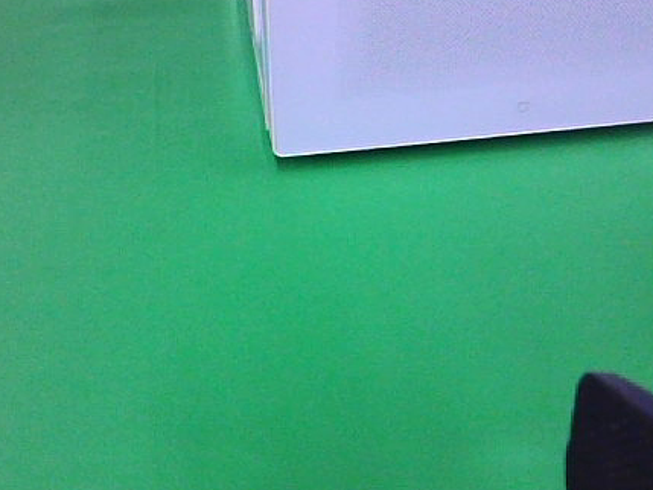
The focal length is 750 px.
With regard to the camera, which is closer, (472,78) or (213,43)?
(472,78)

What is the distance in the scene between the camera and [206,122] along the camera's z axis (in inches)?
24.08

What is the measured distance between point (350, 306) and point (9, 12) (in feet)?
1.720

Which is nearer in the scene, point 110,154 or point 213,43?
point 110,154

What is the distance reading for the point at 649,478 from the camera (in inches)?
4.09

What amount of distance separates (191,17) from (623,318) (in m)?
0.497

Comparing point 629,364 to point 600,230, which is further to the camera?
point 600,230

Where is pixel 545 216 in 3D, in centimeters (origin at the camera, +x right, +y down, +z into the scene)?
(14.9, -1.9, 52.6)

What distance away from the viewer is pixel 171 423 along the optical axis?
40.9 cm

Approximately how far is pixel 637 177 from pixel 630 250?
0.252 ft

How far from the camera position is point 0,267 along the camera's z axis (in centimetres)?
49.5

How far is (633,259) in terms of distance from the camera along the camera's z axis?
1.632 feet

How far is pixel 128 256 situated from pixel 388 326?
182 mm

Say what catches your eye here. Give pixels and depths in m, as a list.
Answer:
- white box-shaped microwave oven (471,28): 0.512 m

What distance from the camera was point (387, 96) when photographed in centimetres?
53.7

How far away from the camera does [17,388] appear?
0.425 metres

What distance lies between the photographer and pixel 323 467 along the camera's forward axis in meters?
0.392

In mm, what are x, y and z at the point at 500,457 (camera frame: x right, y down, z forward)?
(89, 109, 397)
